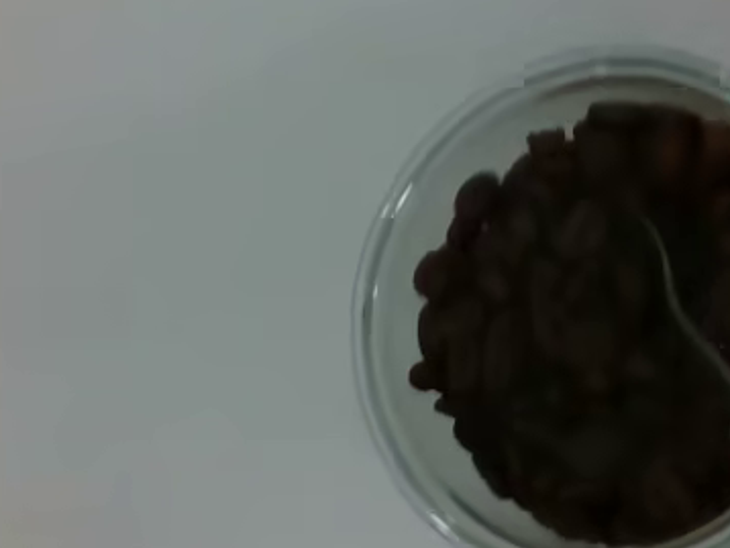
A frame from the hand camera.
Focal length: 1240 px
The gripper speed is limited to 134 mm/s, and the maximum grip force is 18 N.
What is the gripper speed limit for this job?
The gripper speed limit is 134 mm/s.
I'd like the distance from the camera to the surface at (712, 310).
The surface at (712, 310) sits about 0.197 m away.
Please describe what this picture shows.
A clear, round container holding many small, dark brown pieces stands on a plain, pale grey surface, with its right side cut off by the edge of the image.
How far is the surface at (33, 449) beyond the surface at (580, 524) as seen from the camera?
0.166 m.
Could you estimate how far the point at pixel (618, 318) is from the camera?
About 0.206 m from the camera.
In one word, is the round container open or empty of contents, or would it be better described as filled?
Filled
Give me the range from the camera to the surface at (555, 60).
The depth is 0.291 m.
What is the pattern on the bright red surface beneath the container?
The surface is plain pale grey.
